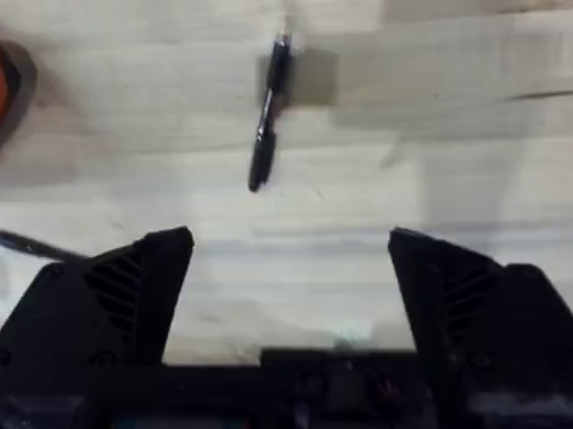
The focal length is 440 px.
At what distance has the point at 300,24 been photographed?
0.31 metres

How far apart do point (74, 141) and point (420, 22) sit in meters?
0.30

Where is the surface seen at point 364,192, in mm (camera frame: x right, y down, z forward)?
(68, -19, 380)

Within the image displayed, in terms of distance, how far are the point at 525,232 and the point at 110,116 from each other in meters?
0.37

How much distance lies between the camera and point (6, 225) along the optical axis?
45.3 cm

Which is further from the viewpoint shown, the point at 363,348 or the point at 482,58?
the point at 363,348

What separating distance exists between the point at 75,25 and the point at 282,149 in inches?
7.25

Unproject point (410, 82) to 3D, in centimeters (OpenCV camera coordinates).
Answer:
(9.2, -9.9, 32.4)

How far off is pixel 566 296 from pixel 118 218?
1.439 ft

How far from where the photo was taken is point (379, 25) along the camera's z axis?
1.000 ft

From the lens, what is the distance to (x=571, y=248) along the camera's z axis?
385mm

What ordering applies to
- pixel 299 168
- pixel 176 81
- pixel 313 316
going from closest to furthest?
pixel 176 81
pixel 299 168
pixel 313 316

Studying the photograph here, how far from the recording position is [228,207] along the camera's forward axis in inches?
15.99

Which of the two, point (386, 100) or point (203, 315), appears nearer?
point (386, 100)

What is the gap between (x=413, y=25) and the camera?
30.2 centimetres

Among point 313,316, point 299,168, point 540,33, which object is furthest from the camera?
point 313,316

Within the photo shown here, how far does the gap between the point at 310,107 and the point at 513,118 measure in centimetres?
15.4

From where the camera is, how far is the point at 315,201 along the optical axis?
391 millimetres

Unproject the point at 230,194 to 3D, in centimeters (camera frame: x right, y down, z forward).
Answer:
(-5.1, -1.8, 39.8)

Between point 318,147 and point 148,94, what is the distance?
145 mm

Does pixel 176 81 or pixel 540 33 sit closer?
pixel 540 33

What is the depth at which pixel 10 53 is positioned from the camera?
349 millimetres

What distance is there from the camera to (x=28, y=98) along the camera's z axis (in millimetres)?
369
